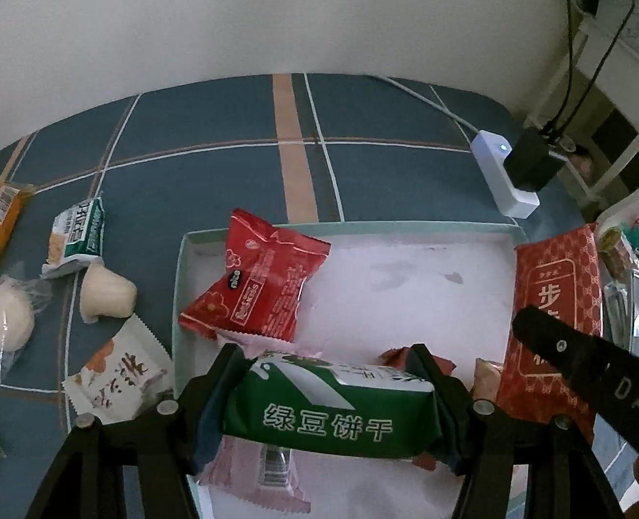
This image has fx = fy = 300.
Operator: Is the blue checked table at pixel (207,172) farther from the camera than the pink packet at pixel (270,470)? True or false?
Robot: True.
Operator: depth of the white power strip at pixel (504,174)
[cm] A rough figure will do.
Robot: Around 28 cm.
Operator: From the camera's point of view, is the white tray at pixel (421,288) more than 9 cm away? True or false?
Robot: True.
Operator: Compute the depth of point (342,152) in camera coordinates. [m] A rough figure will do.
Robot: Around 0.29 m.
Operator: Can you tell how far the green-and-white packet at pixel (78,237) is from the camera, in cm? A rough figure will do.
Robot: Around 18 cm.
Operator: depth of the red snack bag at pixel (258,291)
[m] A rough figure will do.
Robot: Around 0.17 m.
